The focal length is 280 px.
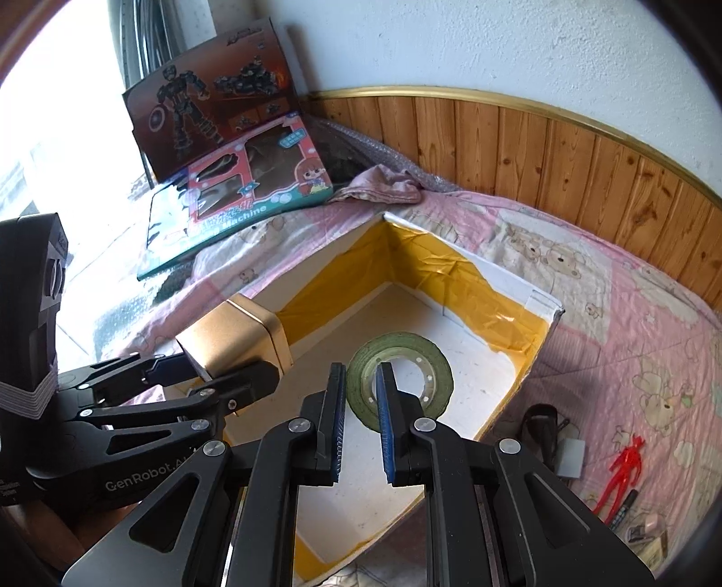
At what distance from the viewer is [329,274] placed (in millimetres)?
314

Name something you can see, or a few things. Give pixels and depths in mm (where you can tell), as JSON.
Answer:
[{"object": "black clip", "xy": [542, 425], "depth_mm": 214}, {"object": "wood-panelled wall", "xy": [542, 149], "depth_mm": 363}, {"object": "pen", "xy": [625, 508]}, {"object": "grey square", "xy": [571, 458], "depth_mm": 182}, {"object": "pink quilt", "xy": [632, 316]}, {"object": "green tape roll", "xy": [433, 361], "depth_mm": 127}]

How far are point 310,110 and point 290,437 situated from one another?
815mm

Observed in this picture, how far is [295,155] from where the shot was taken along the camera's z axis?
537 millimetres

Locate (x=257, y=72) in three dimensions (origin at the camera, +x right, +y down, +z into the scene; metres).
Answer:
(-0.252, -0.574, 0.498)

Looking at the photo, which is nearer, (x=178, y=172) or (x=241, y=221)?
(x=241, y=221)

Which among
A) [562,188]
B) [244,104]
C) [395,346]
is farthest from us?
[244,104]

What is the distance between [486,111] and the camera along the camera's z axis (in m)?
0.385

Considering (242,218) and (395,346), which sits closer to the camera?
(395,346)

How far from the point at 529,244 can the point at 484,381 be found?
0.927 feet

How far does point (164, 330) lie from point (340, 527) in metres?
0.415

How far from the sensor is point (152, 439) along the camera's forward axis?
0.069m

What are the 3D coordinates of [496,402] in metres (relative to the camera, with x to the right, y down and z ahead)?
(0.152, 0.112, 0.262)

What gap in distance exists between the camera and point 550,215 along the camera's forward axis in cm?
42.3

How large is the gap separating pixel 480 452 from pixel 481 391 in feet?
0.784

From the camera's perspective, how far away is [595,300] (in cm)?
31.6

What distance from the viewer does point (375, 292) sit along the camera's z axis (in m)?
0.387

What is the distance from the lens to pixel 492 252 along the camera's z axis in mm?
416
